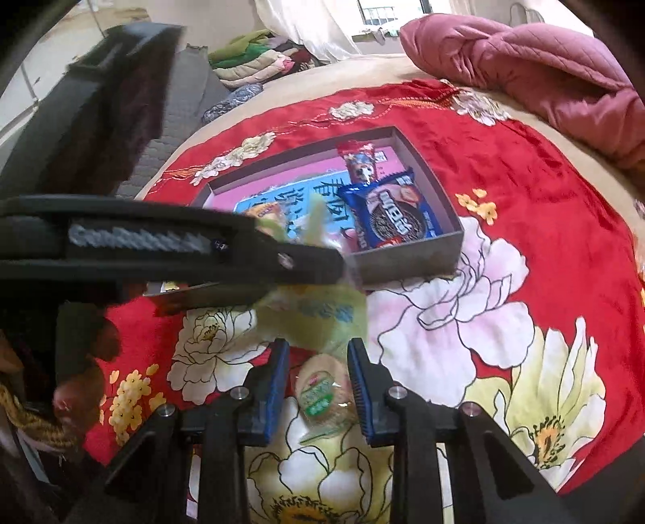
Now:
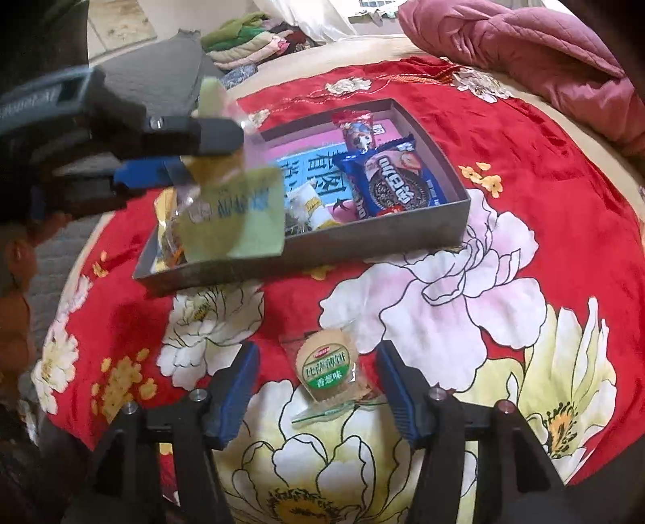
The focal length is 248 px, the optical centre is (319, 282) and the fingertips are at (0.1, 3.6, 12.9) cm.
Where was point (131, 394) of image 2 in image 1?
[140, 406]
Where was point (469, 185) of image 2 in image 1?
[465, 213]
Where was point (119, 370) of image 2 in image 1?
[128, 383]
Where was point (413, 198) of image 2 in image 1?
[411, 230]
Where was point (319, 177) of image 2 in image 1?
[324, 205]
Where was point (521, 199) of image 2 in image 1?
[514, 225]
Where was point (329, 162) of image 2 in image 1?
[333, 190]
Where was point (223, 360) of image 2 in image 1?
[233, 377]
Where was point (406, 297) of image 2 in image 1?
[403, 322]
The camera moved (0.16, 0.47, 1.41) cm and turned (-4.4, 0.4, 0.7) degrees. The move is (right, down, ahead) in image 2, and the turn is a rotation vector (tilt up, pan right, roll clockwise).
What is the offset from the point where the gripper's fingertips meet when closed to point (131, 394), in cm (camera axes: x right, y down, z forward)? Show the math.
Same point in image 1: (140, 406)
Lens distortion: too large to triangulate
Estimated depth ≈ 15.5 cm
Right of the camera ≈ -16.7 cm
Down from the camera ≈ 9.9 cm
Offset = (right, down, depth) − fingertips = (-16.7, 9.9, 15.5) − (0.1, 3.6, 12.9) = (-16.8, 6.3, 2.6) cm
Between the fingers? no
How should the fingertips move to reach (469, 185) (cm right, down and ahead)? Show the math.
Same point in image 1: (465, 213)
Lens distortion: too large to triangulate
Estimated depth ≈ 17.4 cm
Right of the camera ≈ 13.0 cm
Down from the camera ≈ -8.4 cm
Offset = (right, down, depth) − fingertips = (13.0, -8.4, 17.4) − (0.1, 3.6, 12.9) = (12.9, -12.0, 4.5) cm
Between the fingers? no
